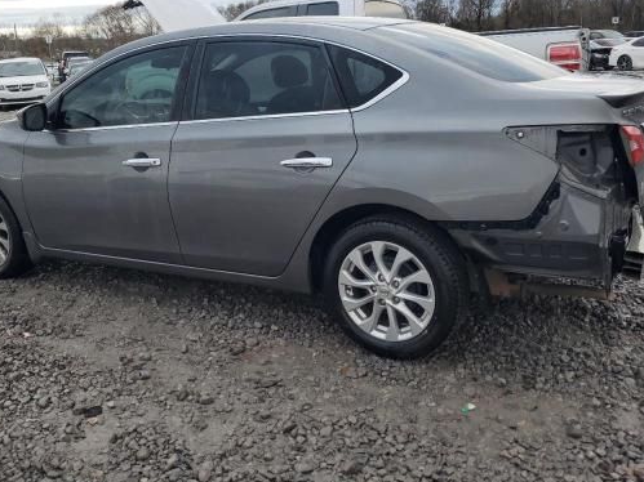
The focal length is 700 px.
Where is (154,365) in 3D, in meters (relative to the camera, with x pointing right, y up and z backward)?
(-0.93, -0.69, -3.87)

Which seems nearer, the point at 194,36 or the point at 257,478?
the point at 257,478

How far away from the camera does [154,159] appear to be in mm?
4184

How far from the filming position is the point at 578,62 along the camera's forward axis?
952cm

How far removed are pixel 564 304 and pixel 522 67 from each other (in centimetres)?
147

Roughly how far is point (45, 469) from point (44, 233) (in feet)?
7.49

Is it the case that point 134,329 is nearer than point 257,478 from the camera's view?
No

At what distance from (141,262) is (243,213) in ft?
3.13

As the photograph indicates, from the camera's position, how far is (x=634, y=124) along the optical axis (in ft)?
10.6

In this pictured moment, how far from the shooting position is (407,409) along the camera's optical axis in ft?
10.9

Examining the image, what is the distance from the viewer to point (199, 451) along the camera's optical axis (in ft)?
10.0

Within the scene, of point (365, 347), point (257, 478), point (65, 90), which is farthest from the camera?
point (65, 90)

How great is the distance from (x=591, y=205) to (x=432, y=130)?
31.8 inches

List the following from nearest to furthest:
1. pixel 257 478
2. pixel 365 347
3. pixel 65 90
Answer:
1. pixel 257 478
2. pixel 365 347
3. pixel 65 90

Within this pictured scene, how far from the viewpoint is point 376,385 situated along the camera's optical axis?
352 centimetres

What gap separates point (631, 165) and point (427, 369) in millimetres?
1410

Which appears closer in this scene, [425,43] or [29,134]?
[425,43]

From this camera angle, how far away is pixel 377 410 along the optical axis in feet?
10.9

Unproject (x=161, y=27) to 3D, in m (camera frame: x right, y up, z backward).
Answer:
(-2.26, 3.02, -9.73)

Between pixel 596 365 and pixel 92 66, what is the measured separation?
141 inches

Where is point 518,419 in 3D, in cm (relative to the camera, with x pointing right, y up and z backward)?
(89, -81, -318)

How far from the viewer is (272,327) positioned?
13.9 ft

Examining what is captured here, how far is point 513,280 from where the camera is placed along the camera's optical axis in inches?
136
